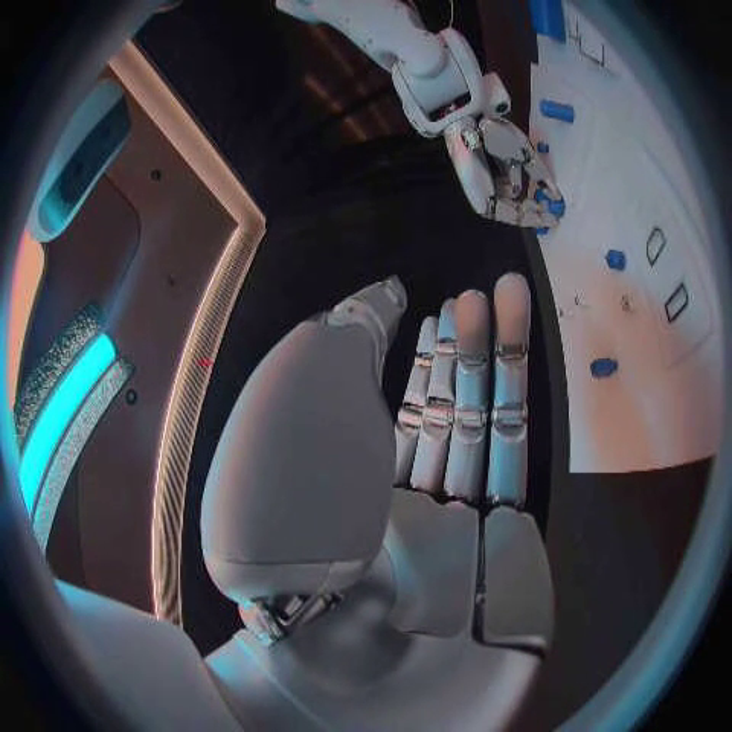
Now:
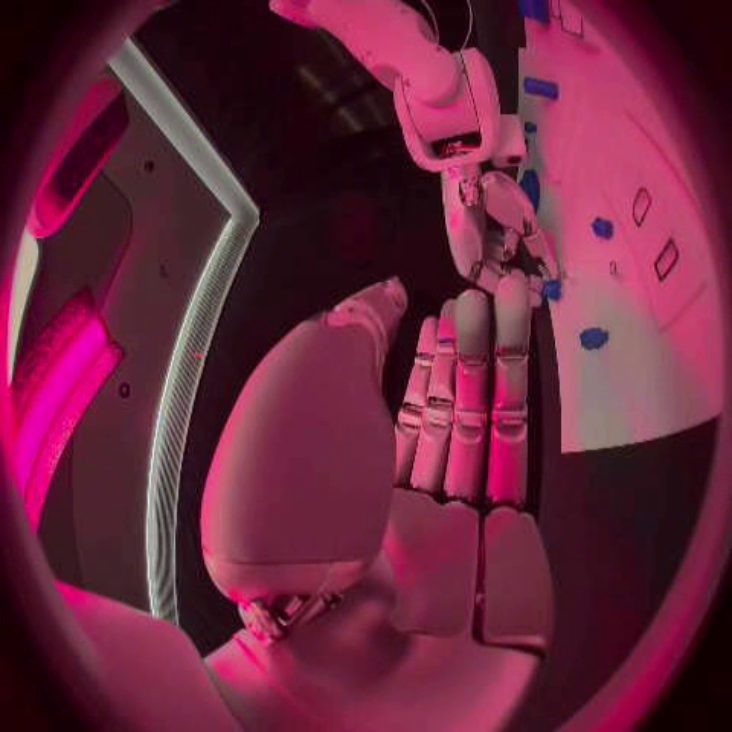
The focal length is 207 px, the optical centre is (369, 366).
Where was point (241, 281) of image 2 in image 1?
[248, 290]
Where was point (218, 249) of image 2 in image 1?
[225, 257]
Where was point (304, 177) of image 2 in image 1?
[310, 186]
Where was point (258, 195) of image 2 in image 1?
[265, 204]
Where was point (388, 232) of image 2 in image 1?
[395, 243]
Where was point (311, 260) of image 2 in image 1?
[319, 270]
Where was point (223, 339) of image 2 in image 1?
[230, 348]
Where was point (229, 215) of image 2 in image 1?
[236, 224]
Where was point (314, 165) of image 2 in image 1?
[321, 174]
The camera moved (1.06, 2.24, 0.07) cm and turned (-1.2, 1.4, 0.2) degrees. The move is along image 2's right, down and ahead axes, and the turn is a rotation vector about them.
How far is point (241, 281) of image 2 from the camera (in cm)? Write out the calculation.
Same point in image 1: (248, 290)
Lens distortion: too large to triangulate
Depth ≈ 115.4 cm
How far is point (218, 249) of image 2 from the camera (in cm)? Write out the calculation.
Same point in image 1: (225, 257)
Lens distortion: too large to triangulate
Depth ≈ 110.4 cm
